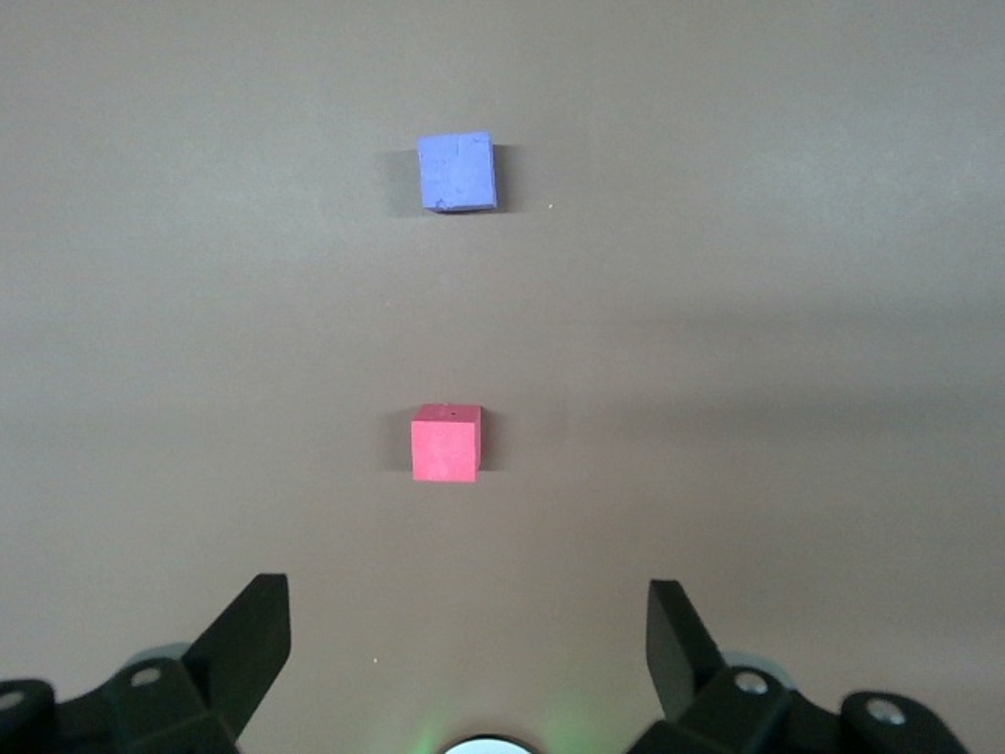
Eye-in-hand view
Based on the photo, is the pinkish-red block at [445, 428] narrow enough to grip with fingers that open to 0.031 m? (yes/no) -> no
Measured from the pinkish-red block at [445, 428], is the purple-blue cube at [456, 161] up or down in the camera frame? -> up
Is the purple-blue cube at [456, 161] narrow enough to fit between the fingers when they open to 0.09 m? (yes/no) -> yes
